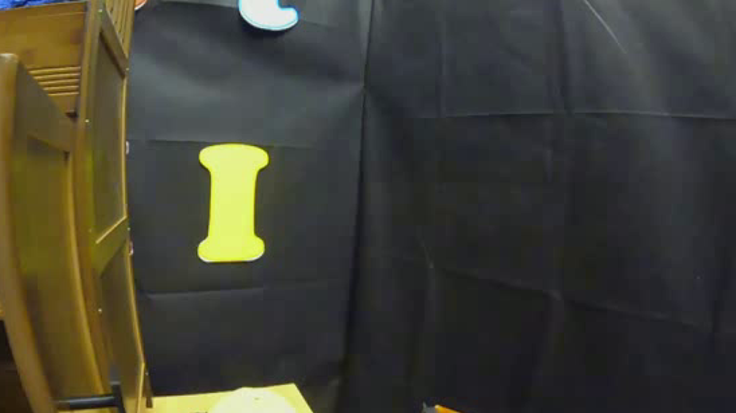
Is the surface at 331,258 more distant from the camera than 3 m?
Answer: No.
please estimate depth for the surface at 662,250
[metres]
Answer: 0.595 m.
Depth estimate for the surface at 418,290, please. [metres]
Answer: 1.062 m.
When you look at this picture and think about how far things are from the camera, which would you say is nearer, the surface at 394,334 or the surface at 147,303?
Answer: The surface at 147,303.
